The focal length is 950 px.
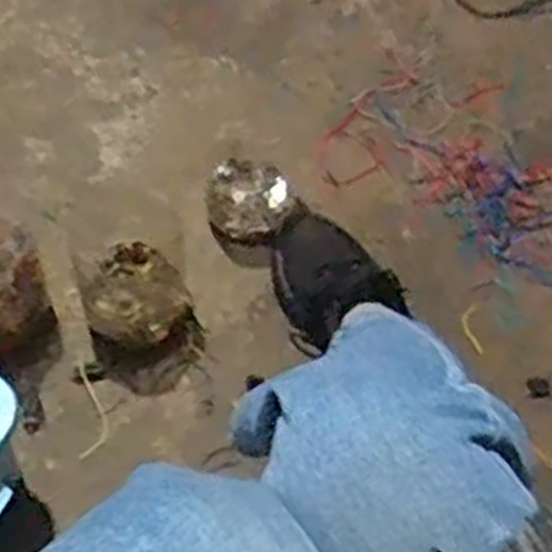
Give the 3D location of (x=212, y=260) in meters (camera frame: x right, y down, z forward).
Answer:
(-0.065, -0.016, 0.971)

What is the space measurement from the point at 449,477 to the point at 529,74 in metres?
0.752

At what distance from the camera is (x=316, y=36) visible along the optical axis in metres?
1.118

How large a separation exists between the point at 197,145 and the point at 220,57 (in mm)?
147

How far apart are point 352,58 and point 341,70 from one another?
0.020 m

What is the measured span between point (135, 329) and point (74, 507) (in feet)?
0.556

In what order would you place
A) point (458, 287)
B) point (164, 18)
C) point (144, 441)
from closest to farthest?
point (144, 441) < point (458, 287) < point (164, 18)

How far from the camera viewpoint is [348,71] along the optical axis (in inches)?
43.31

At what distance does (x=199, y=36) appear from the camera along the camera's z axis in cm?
111.2

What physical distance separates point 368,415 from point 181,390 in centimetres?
48.0

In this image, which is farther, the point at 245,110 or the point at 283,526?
the point at 245,110

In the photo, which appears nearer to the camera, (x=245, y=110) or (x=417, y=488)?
(x=417, y=488)

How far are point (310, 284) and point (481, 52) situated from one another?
36.9 centimetres

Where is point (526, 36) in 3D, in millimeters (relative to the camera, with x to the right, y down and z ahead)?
(293, -280, 1105)

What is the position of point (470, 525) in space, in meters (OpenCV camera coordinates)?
(0.088, 0.113, 0.431)

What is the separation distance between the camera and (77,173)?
101.6cm

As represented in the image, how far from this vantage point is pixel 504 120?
3.486 feet

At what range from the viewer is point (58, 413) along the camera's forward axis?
2.932 ft

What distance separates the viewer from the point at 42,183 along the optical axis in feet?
3.328

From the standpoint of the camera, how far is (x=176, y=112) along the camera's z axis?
3.464 feet

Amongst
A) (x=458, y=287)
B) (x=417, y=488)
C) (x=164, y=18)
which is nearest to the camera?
(x=417, y=488)

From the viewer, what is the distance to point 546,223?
1017 millimetres
